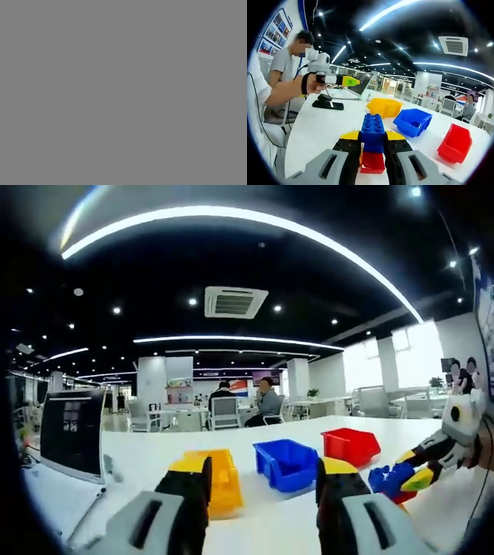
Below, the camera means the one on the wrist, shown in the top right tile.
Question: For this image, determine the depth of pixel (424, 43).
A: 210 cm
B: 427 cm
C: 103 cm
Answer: A

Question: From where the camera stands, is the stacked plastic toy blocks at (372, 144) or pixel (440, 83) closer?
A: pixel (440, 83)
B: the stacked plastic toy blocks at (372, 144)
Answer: B

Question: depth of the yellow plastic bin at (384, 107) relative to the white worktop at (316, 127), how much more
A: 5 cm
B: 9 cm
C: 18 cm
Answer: C

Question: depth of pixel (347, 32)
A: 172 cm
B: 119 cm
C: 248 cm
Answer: C

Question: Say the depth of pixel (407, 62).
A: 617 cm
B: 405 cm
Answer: B

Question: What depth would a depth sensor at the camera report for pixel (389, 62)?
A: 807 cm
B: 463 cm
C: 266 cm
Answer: B

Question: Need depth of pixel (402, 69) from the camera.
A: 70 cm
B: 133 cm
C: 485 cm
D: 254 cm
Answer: C

